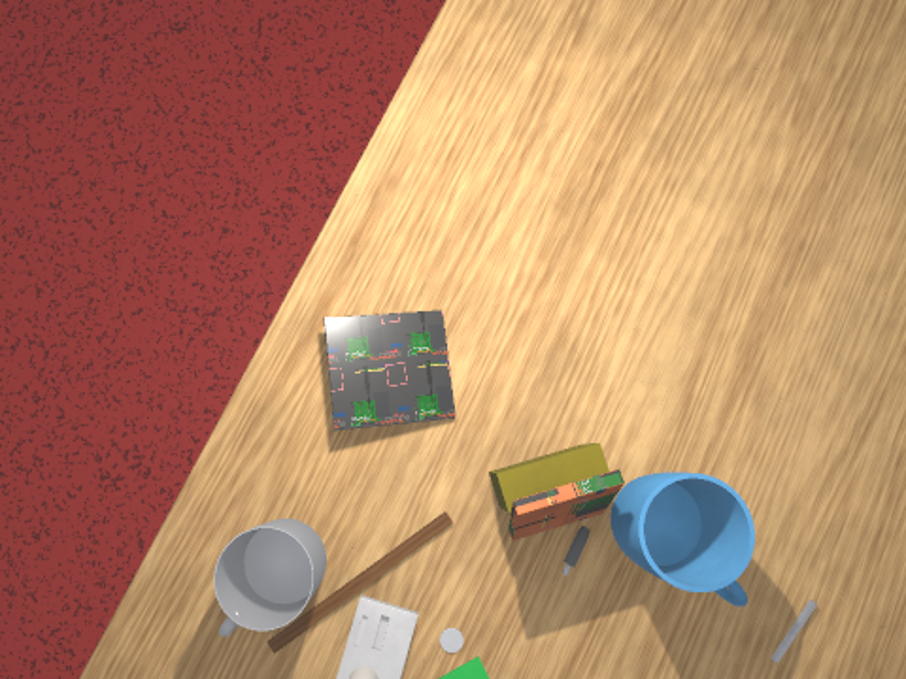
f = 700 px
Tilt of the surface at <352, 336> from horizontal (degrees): 13
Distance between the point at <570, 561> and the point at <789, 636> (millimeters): 223
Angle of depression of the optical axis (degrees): 80
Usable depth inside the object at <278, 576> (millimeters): 97
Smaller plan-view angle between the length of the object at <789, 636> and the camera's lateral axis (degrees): 52
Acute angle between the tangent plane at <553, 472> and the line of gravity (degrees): 90
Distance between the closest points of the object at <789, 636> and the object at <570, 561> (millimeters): 206
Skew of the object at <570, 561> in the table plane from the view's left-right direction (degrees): 63
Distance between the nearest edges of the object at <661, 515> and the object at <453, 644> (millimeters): 178
